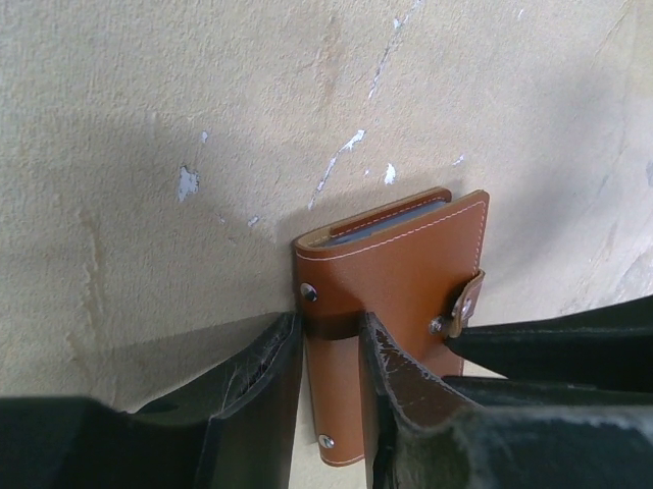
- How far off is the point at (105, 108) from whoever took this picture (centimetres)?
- It's about 9.7 centimetres away.
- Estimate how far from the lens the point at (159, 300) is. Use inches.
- It's about 4.8 inches away.
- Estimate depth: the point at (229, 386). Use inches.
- It's 3.3 inches away.
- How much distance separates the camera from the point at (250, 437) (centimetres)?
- 7.1 centimetres, roughly.
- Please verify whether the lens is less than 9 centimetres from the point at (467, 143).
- No
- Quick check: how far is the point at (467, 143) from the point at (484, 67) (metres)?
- My estimate is 0.028 metres.
